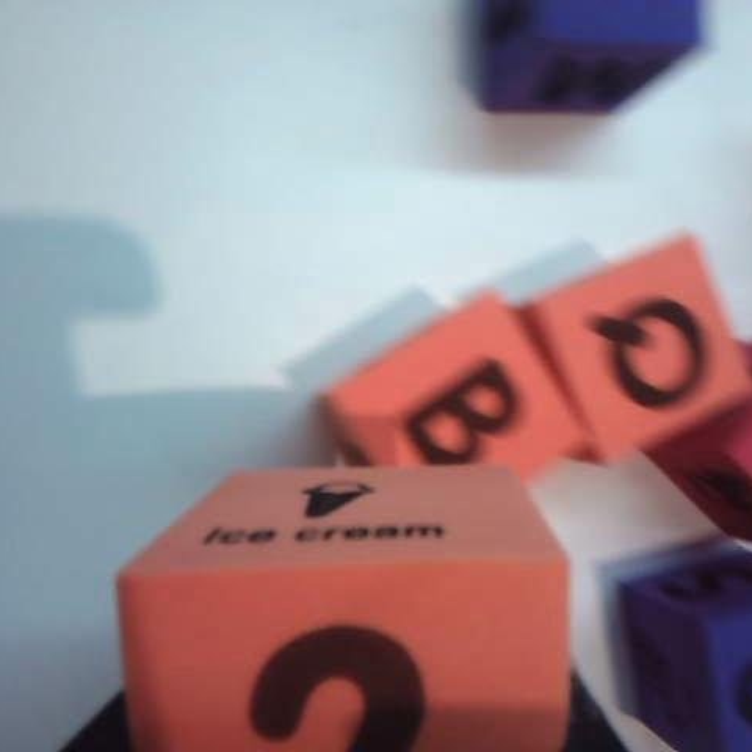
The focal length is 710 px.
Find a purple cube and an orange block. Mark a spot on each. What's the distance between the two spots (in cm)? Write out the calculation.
Purple cube: pixel (744, 643), depth ~ 19.7 cm
Orange block: pixel (323, 610), depth ~ 7.6 cm
Gap across the image ~ 10.9 cm
Depth gap = 19.7 - 7.6 = 12.1 cm
Straight-line distance = sqrt(gap across the image**2 + depth gap**2) = sqrt(10.9**2 + 12.1**2) = 16.3 cm
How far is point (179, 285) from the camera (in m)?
0.21
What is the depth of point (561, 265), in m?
0.24
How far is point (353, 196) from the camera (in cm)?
22.8
